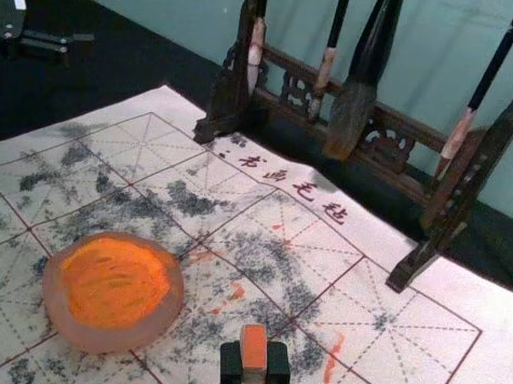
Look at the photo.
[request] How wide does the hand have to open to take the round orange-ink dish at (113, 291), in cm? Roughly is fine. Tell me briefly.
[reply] Close to 9 centimetres.
